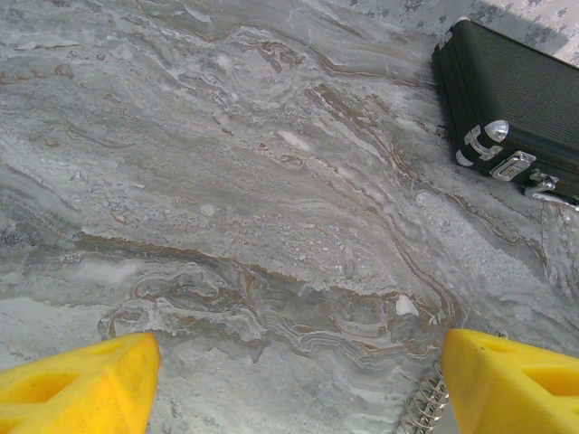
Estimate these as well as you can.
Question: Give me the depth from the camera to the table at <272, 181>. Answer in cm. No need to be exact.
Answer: 31 cm

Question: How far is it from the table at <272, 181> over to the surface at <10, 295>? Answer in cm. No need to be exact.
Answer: 20 cm

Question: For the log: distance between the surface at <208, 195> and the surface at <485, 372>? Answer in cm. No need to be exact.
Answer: 24 cm

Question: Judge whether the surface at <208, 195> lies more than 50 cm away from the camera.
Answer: no

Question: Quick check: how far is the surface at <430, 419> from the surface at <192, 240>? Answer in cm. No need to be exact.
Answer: 22 cm

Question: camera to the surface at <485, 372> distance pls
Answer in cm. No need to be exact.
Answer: 7 cm

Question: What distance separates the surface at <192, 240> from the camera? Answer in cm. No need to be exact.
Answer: 26 cm

